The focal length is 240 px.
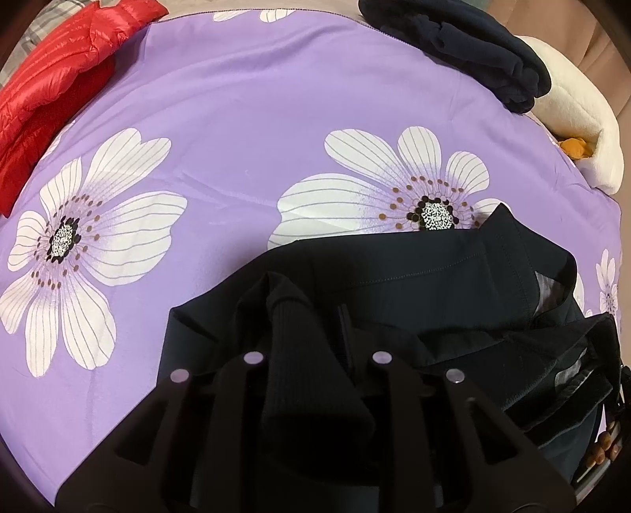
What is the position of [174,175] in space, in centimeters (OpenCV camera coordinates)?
(-11.5, -6.2, 16.6)

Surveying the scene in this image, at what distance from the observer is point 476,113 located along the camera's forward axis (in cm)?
24.1

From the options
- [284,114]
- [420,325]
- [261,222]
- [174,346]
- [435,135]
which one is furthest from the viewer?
[435,135]

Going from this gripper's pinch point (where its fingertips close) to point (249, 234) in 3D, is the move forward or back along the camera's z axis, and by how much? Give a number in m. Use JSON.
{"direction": "forward", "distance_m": 0.028}

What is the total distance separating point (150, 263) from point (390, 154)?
22.4cm

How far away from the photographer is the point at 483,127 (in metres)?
0.25

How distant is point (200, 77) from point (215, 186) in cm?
17.4

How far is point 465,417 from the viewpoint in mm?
47

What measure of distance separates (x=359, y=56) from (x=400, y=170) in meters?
0.17

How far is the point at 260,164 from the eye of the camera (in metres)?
0.18

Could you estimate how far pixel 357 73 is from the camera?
0.23 m

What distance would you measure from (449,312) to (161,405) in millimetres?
169

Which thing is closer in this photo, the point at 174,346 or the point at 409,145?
the point at 174,346

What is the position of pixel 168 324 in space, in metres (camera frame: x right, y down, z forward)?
(-0.084, 0.042, 0.116)

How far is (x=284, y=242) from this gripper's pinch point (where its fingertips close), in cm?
5.4

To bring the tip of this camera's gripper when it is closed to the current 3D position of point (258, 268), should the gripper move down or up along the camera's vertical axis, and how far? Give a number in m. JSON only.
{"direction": "up", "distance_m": 0.025}

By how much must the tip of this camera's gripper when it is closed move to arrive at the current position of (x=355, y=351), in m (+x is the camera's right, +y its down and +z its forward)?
(0.015, 0.003, -0.045)

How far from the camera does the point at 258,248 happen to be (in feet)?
0.51

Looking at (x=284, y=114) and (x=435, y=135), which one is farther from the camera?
(x=435, y=135)

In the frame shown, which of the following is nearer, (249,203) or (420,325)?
(420,325)

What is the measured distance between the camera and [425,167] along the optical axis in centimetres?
21.6

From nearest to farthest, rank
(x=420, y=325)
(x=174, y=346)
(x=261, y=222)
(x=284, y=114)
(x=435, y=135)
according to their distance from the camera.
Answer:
(x=174, y=346) < (x=420, y=325) < (x=261, y=222) < (x=284, y=114) < (x=435, y=135)

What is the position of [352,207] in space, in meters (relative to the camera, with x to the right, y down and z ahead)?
(0.028, -0.033, 0.180)

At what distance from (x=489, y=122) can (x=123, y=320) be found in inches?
18.04

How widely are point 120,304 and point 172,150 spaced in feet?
0.45

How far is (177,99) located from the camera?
0.643 ft

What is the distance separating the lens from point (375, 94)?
0.24m
